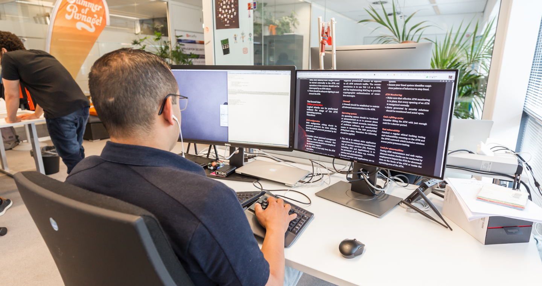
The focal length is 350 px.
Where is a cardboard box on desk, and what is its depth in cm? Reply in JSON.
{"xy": [486, 223], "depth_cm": 94.3}
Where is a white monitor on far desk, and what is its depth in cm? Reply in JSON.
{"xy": [376, 57], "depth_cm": 151.8}
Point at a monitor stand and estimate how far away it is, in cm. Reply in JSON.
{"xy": [360, 194], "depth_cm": 124.8}
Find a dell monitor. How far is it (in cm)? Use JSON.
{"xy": [375, 126], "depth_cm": 111.1}
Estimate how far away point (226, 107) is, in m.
1.367
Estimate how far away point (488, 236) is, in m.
0.953
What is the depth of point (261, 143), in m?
1.373
